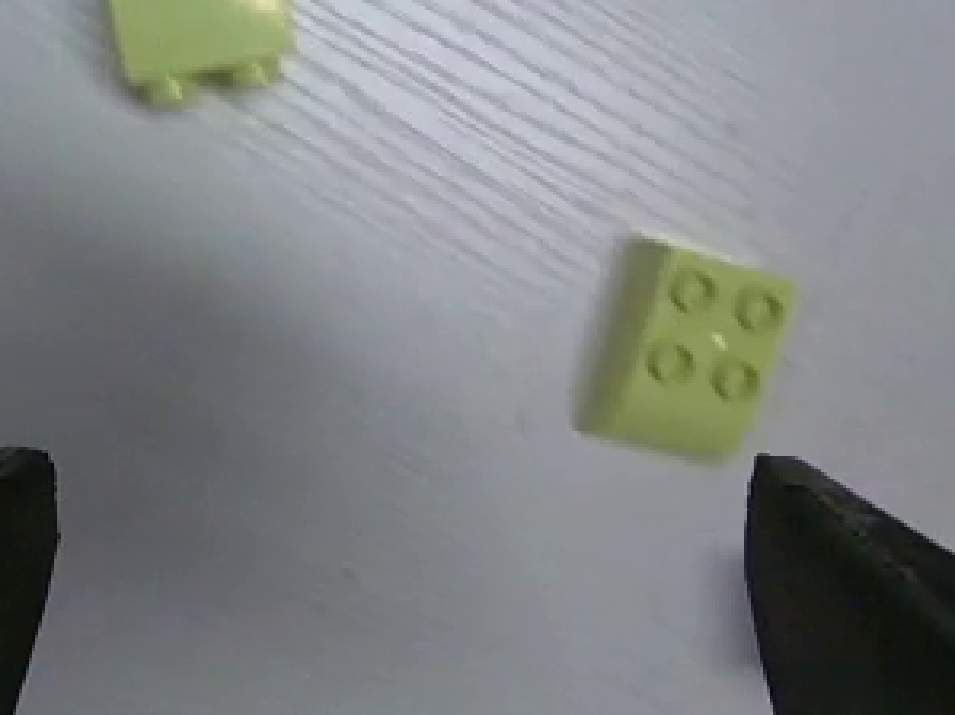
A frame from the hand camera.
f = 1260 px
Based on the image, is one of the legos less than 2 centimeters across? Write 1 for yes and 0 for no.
0
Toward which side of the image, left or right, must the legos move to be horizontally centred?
Left.
